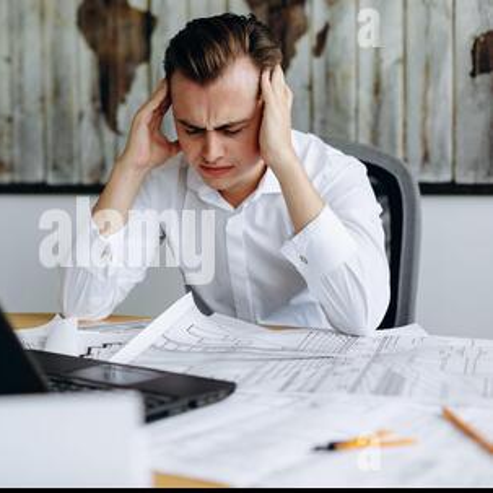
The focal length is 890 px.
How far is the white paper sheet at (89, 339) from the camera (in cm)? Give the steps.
Endpoints: (16, 330), (141, 330)
Real size ≈ 17.4 cm
Size in the image = 141 - 16 = 125 px
Depth = focal length · real size / size in the image = 890 · 17.4 / 125 = 123.9 cm
